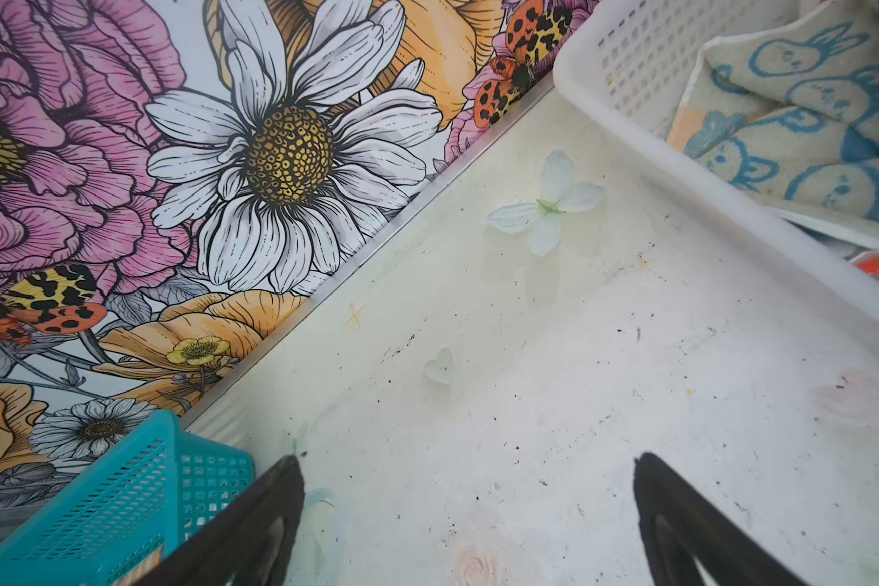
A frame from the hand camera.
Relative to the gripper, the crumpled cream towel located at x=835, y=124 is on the right.
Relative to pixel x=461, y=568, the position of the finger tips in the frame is higher.
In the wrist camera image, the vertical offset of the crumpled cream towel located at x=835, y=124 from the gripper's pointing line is 74 mm up.
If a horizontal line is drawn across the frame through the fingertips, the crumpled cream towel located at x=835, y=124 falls above it.
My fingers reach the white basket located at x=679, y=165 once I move 124 mm to the right, 57 mm up and 141 mm forward.
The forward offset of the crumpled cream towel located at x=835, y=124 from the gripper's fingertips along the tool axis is 186 mm.
